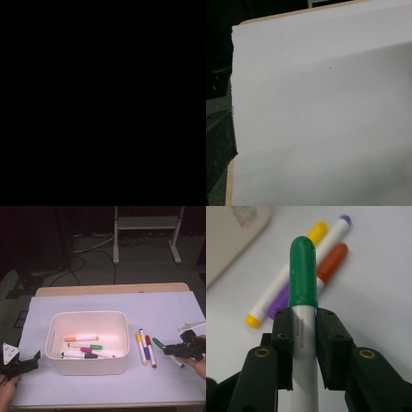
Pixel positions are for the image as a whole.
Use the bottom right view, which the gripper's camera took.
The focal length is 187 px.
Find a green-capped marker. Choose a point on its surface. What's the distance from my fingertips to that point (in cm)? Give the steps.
Where the fingertips would meet: at (299, 319), depth ≈ 11.2 cm
Green-capped marker: at (303, 292), depth ≈ 10.6 cm
Forward = object depth − fingertip depth = 10.6 − 11.2 = -0.6 cm
Right of the fingertips ≈ 0.2 cm
Down from the fingertips ≈ -1.6 cm
Distance = √(forward² + right² + down²) = √((-0.6)² + 0.2² + (-1.6)²) = 1.7 cm
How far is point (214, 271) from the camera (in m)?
0.209
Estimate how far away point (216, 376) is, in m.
0.180
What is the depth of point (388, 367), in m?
0.060
